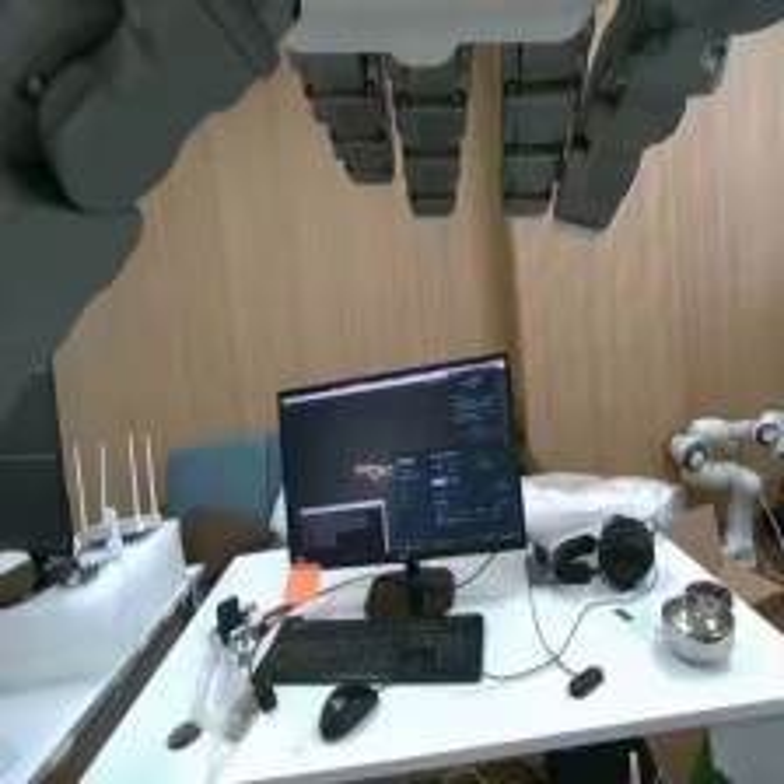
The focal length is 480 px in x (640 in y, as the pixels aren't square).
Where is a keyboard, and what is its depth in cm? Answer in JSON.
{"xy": [376, 649], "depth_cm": 95.6}
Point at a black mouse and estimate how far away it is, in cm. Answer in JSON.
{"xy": [348, 708], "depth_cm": 79.6}
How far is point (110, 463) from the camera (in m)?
2.92
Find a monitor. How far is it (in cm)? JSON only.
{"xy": [400, 470], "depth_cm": 110.7}
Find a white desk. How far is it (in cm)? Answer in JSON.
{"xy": [533, 701], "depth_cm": 78.9}
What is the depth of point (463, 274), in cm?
278.3
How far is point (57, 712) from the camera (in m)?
0.95
